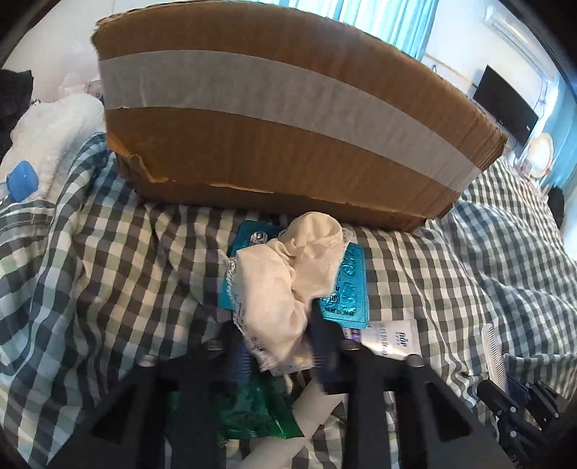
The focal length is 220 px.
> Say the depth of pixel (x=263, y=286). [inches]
3.7 inches
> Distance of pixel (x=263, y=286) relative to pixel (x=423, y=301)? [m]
0.134 metres
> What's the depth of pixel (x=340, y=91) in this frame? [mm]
78 millimetres
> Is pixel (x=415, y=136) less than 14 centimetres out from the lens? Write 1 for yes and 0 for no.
1
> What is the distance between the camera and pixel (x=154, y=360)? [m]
0.066 metres
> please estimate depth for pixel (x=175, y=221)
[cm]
15.4 centimetres
